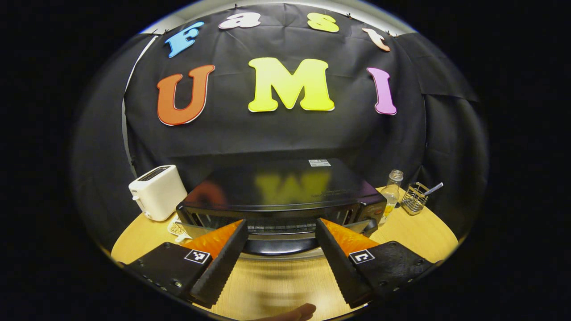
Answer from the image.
> Which is the more faraway one, the surface at <341, 247> or the surface at <308, 210>?
That would be the surface at <308, 210>.
> How distant is the surface at <356, 98> from the surface at <395, 186> in cm?
Looks like 42.5 cm.
> Need depth of the surface at <395, 186> from the camera. (in cm)
Approximately 25.2 cm.
> Which is nearer to us in this shot, the surface at <179, 134> or the surface at <377, 159>?
That would be the surface at <179, 134>.
> In three-dimensional space, how far apart are the surface at <308, 210> and the surface at <377, 159> in cm?
Best guess: 57.3 cm.
> How long would a straight line from the surface at <280, 157> to the surface at <341, 247> be in cm?
Roughly 44.5 cm.
> From the camera, how far is the surface at <280, 157> in cm?
Roughly 51.2 cm from the viewpoint.
> What's the distance from my viewpoint to the surface at <356, 98> in cm?
I'd say 47.0 cm.
